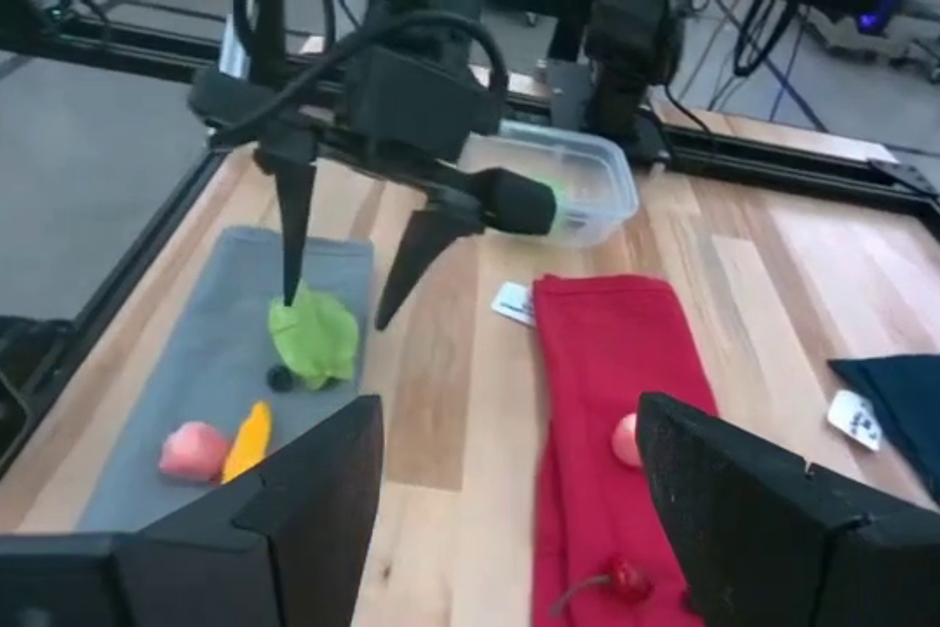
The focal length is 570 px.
Question: Which way is the leaf at x=314, y=328 from the fingertips, left or right, and how far, in centimetres? Round it. Answer in JSON. Positive means right.
Answer: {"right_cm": -10}

Question: In this picture, the white tag at x=852, y=418 is left of the gripper or right? Answer in JSON.
Answer: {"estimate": "right"}

Question: Compute the distance along the gripper's forward axis from the finger tips to the leaf at x=314, y=328. In centimetres, please. Round it. Answer in JSON.
Answer: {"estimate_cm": 21}

